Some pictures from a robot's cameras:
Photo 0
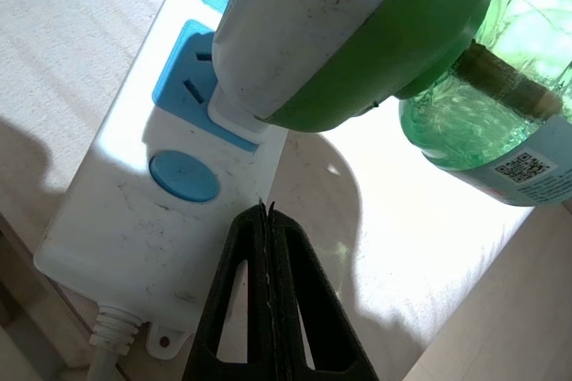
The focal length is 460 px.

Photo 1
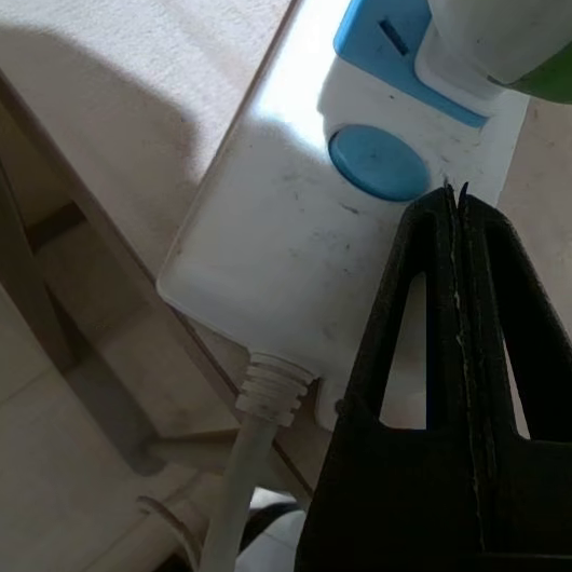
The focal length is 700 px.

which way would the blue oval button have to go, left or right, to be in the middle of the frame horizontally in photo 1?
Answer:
Left
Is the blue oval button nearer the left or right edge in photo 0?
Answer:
Left
